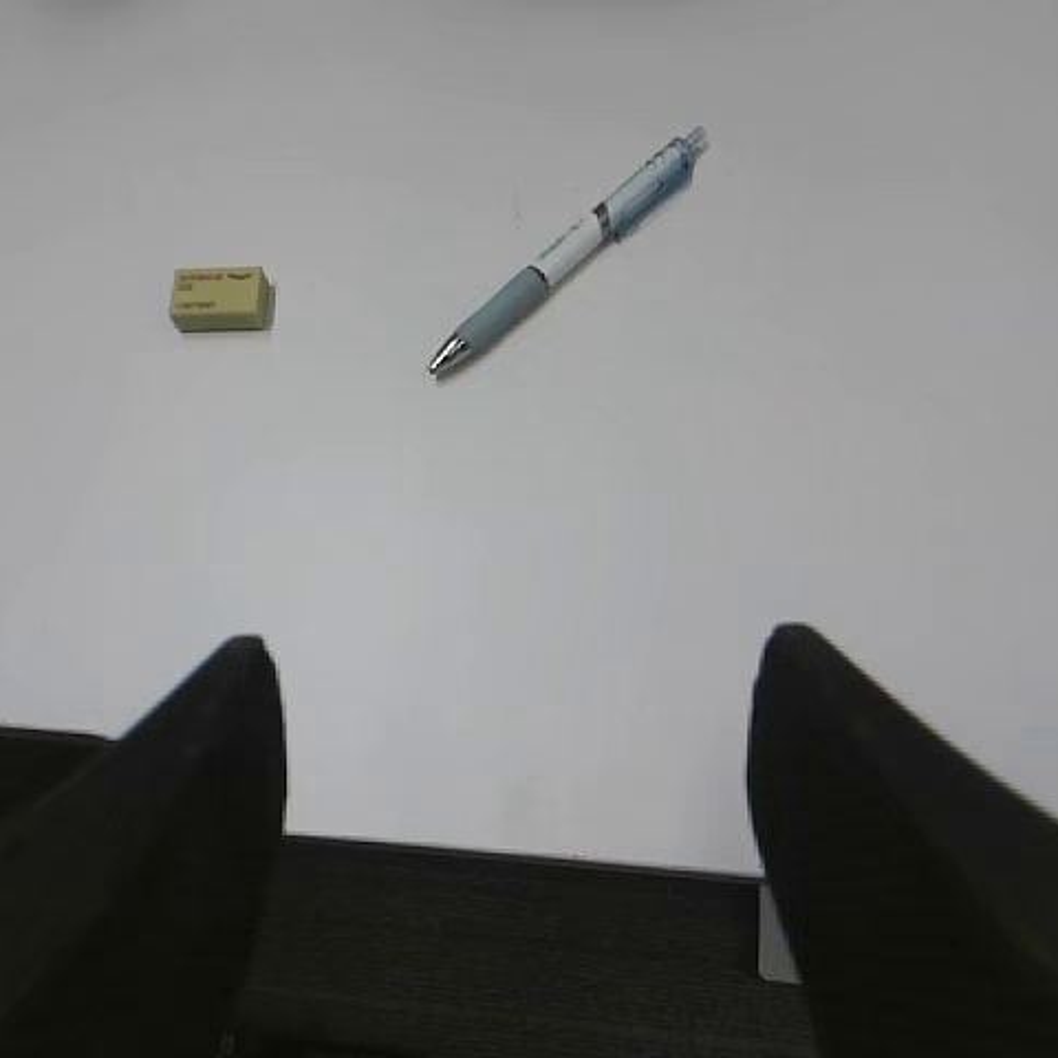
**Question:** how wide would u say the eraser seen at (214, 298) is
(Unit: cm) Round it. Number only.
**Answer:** 2

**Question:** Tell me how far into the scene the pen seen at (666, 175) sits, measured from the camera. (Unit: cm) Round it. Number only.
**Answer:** 40

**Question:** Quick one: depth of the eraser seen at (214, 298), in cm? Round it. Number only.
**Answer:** 39

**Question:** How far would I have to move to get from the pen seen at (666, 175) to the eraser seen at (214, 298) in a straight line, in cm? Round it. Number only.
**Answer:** 17

